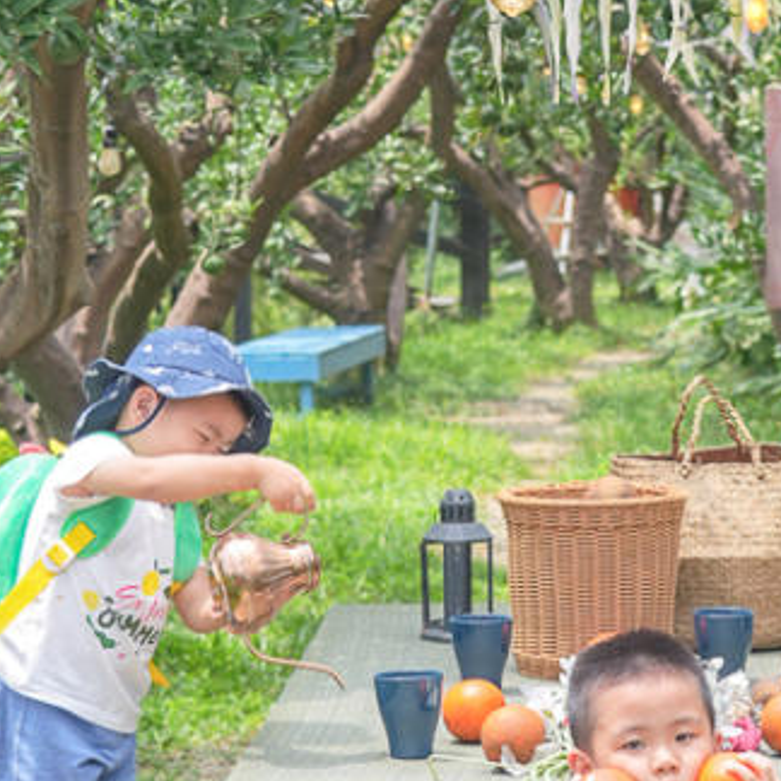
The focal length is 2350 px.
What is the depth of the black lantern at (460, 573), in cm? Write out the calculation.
Edges: (448, 489), (447, 640)
Real size ≈ 26.9 cm
Size in the image = √((448 - 447)² + (640 - 489)²) = 151 px
Distance = focal length · real size / size in the image = 2350 · 26.9 / 151 = 418.6 cm
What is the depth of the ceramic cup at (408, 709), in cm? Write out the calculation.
Edges: (408, 669), (408, 760)
Real size ≈ 13.0 cm
Size in the image = 760 - 669 = 91 px
Distance = focal length · real size / size in the image = 2350 · 13.0 / 91 = 335.7 cm
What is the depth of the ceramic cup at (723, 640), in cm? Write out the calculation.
Edges: (724, 605), (724, 675)
Real size ≈ 11.3 cm
Size in the image = 675 - 605 = 70 px
Distance = focal length · real size / size in the image = 2350 · 11.3 / 70 = 379.4 cm
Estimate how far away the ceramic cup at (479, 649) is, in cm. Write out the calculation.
Edges: (500, 613), (500, 687)
Real size ≈ 11.8 cm
Size in the image = 687 - 613 = 74 px
Distance = focal length · real size / size in the image = 2350 · 11.8 / 74 = 374.7 cm
